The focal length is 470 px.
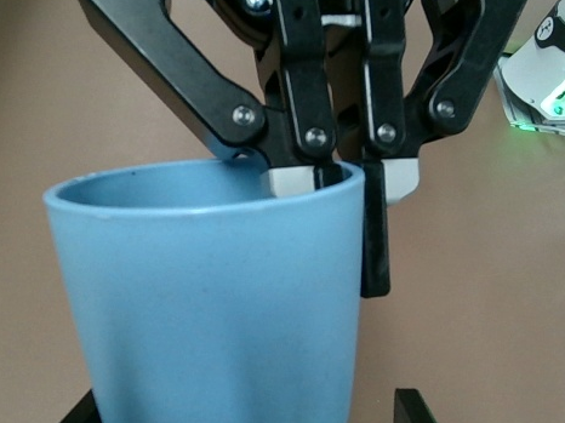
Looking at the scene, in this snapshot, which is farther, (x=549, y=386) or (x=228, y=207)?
(x=549, y=386)

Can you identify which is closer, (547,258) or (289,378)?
(289,378)

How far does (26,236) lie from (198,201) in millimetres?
497

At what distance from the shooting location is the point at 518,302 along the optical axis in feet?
2.051

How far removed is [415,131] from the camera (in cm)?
13.8

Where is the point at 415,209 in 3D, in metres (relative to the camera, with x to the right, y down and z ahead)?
(0.192, -0.003, 0.678)

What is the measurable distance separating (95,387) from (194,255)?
54 millimetres

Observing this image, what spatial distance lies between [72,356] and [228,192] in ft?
1.432

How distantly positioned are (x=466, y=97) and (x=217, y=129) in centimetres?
7.5

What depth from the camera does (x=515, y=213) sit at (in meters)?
0.708

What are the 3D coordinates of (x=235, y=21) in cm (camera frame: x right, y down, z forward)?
(-1.3, -5.4, 13.3)

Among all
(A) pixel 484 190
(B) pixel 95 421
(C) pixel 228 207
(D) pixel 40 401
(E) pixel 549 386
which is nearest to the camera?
(C) pixel 228 207

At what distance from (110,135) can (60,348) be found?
29.6 cm

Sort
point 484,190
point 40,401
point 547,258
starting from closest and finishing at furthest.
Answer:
1. point 40,401
2. point 547,258
3. point 484,190

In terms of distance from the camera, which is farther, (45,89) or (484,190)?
(484,190)

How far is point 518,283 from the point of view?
641mm

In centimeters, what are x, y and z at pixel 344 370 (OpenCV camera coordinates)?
(1.6, 4.0, 11.9)

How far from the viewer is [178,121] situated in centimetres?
68.4

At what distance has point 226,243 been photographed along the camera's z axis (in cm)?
8.9

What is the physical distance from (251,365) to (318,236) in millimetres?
32

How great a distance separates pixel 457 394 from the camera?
543mm

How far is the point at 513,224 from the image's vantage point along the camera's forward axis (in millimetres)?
696

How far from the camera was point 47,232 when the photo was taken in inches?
22.13
